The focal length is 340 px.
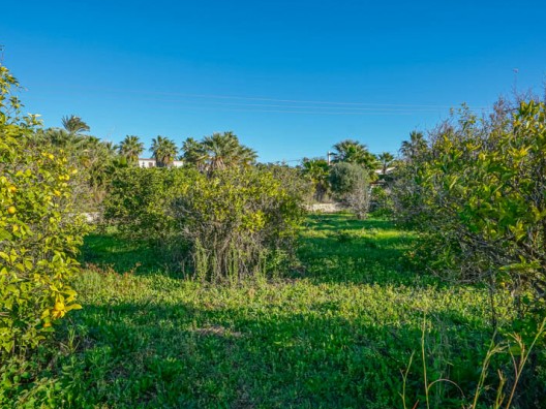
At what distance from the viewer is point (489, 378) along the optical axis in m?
3.20

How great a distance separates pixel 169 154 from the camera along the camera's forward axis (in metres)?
31.6

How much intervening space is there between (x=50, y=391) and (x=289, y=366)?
2.29 meters

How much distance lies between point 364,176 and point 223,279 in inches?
963

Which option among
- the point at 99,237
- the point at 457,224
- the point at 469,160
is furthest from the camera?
the point at 99,237

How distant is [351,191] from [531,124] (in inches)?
1050

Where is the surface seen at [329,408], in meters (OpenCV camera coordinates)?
(0.48, 1.78, 3.04)

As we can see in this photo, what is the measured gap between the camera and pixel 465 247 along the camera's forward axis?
305 cm

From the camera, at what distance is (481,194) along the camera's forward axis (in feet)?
7.93

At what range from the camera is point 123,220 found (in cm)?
1039

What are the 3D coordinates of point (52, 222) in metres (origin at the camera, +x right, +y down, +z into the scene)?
(-2.11, 0.17, 3.06)

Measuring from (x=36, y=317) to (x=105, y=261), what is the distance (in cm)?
584

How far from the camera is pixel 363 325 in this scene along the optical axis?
4.68 m

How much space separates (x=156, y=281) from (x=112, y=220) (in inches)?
195

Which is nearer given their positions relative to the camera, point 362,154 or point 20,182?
point 20,182

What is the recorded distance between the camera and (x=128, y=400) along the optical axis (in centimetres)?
296

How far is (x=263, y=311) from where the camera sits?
5210 mm

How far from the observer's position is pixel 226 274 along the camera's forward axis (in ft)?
23.6

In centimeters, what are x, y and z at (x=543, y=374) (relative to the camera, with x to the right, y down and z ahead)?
(183, 117, 257)

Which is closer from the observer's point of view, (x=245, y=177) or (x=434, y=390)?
(x=434, y=390)

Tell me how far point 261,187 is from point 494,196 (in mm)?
5364

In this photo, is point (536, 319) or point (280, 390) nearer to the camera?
point (536, 319)

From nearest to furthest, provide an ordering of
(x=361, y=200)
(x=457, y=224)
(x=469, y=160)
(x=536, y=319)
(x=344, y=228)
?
(x=536, y=319) → (x=457, y=224) → (x=469, y=160) → (x=344, y=228) → (x=361, y=200)
